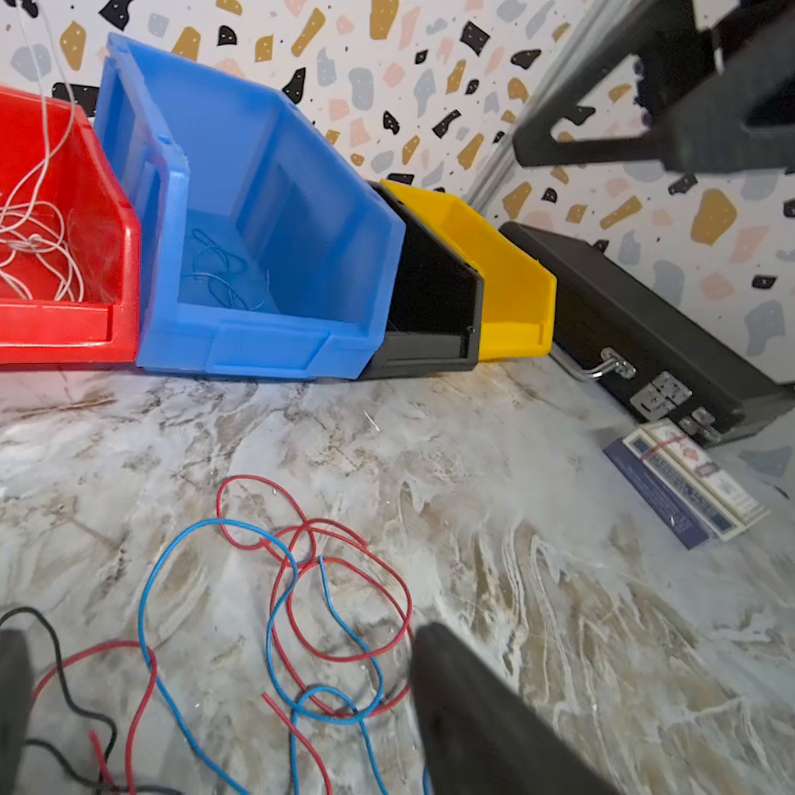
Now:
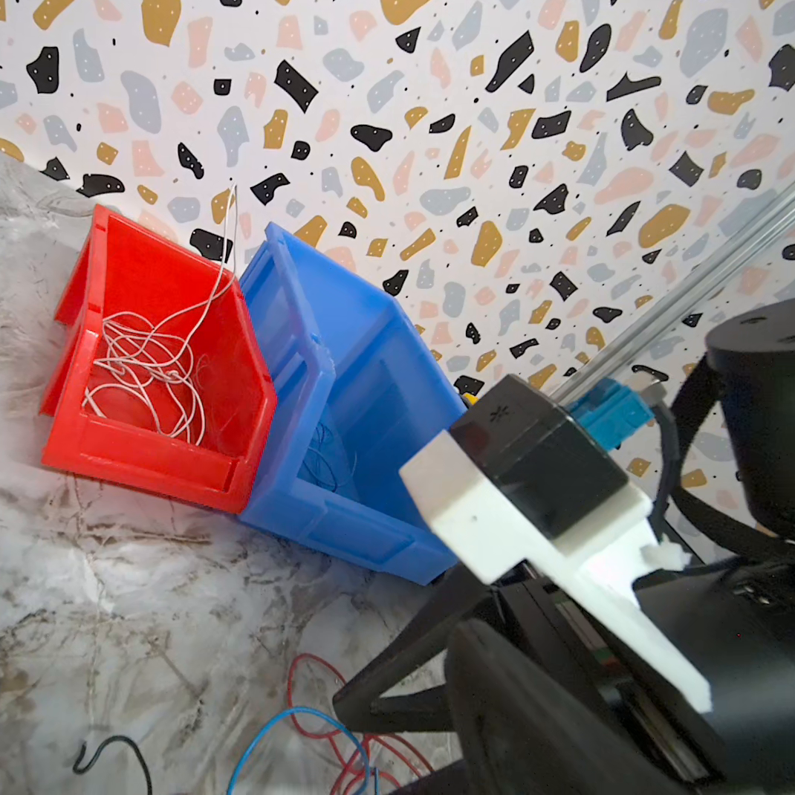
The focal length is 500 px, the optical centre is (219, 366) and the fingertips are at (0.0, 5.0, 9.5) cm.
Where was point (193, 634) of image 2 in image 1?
[105, 492]
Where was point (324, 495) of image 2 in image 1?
[218, 313]
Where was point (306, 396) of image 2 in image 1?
[164, 206]
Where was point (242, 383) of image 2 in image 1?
[107, 222]
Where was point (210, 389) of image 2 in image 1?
[84, 245]
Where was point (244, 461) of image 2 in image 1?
[122, 303]
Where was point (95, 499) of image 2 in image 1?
out of view
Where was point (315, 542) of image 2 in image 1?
[227, 367]
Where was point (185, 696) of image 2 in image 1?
[102, 551]
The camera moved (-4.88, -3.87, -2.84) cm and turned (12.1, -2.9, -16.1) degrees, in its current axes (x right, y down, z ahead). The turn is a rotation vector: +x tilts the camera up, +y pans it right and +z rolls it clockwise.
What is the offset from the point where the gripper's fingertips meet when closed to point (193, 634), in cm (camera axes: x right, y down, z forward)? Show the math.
In image 1: (105, 492)
Lens distortion: small
With the camera's turn undone = (105, 492) rotated by (-12.1, 2.9, 16.1) degrees = (76, 572)
Parallax in x = 76 - 193 = -117 px
Pixels from centre = 76 - 219 = -143 px
Depth = (focal length · move right - pixels from centre · move ahead) / parallax = (500 · (-4.88) - (-143) · (-2.84)) / (-117) = (-2440 - 406.12) / (-117) = -2846.12 / (-117) = 24.3 cm
Right of the camera ≈ -1.3 cm
Down from the camera ≈ 12.2 cm
From the fingertips = (right, down, depth) - fingertips = (-1.3, 12.2, 24.3) - (0.0, 5.0, 9.5) = (-1.3, 7.2, 14.8) cm
Between the fingers? no
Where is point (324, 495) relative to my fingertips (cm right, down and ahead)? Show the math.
In image 1: (218, 313)
Lens distortion: small
With the camera's turn undone = (218, 313) rotated by (-12.1, 2.9, 16.1) degrees = (243, 423)
Parallax in x = 243 - 324 = -81 px
Pixels from centre = 243 - 219 = 24 px
Depth = (focal length · move right - pixels from centre · move ahead) / parallax = (500 · (-4.88) - 24 · (-2.84)) / (-81) = (-2440 - (-68.16)) / (-81) = -2371.84 / (-81) = 29.3 cm
Right of the camera ≈ 6.1 cm
Down from the camera ≈ 7.1 cm
From the fingertips = (right, down, depth) - fingertips = (6.1, 7.1, 29.3) - (0.0, 5.0, 9.5) = (6.1, 2.1, 19.8) cm
Between the fingers? no
